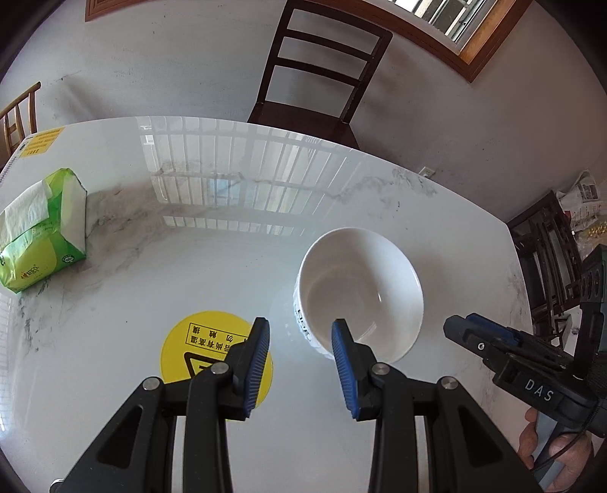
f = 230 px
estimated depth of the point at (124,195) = 20.7cm
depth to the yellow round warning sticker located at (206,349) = 17.8cm
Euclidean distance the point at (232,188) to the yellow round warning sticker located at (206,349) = 17.4cm
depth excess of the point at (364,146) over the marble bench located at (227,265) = 74.6cm
